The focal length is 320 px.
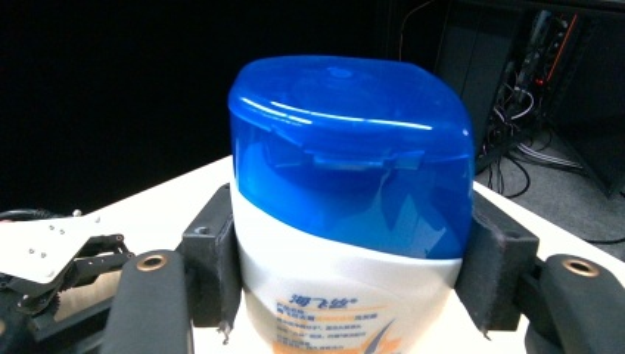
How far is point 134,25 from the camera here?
25.43 inches

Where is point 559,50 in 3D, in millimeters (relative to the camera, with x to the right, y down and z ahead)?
(1063, -541, 1366)

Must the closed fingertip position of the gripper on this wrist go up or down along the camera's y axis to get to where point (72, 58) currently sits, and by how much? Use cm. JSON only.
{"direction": "up", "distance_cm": 23.4}

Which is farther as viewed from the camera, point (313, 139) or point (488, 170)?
point (488, 170)

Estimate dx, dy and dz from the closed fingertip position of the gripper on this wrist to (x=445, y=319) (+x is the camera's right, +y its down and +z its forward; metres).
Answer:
(0.116, 0.126, 0.184)

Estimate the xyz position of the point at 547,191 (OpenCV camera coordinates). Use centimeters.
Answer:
(99.8, 6.0, 134.6)

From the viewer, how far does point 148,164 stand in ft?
2.642

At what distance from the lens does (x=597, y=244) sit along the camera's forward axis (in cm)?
113.1

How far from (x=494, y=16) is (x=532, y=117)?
65.4cm

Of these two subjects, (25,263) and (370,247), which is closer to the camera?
(370,247)

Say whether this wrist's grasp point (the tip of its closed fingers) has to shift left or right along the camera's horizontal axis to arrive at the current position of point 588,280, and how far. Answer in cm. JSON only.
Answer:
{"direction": "right", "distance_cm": 4.3}

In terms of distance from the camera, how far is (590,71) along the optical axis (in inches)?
49.96

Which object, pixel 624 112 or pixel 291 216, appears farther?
pixel 624 112

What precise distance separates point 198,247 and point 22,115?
0.766 m

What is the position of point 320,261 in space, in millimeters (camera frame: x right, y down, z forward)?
(2, 17, 65)

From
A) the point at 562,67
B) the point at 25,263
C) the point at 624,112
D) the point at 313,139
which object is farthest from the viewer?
the point at 562,67

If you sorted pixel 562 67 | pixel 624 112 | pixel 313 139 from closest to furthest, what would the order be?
pixel 313 139
pixel 624 112
pixel 562 67

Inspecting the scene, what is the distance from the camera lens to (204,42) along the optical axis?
749 millimetres

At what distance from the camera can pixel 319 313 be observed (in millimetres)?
71

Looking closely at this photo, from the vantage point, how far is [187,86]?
77.7cm

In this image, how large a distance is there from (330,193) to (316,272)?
1.7 centimetres

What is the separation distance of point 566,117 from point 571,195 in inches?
13.78

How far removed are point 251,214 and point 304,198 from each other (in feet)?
0.045

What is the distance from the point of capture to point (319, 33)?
956 mm

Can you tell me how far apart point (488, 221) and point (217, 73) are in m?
0.831

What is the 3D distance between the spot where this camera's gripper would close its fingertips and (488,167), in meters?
1.579

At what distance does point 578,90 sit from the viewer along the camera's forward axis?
1330 millimetres
